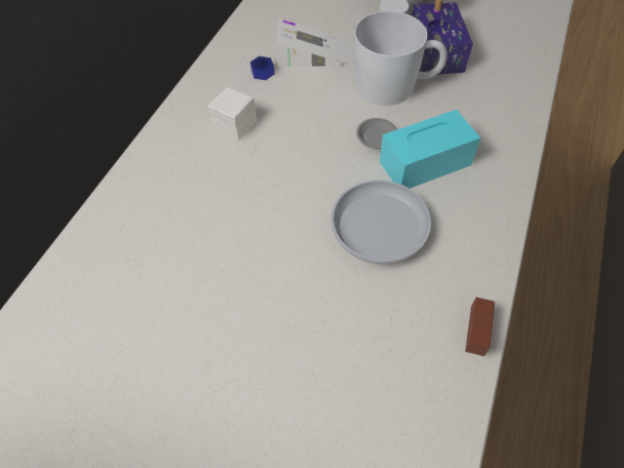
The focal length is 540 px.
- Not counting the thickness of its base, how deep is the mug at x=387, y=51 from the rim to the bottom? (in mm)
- 85 mm
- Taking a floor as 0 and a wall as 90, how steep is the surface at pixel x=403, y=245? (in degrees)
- 0°
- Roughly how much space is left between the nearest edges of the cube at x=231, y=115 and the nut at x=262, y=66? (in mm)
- 72 mm
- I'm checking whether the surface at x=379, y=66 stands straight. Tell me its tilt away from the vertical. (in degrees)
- 2°
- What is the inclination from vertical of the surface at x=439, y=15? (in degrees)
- 87°
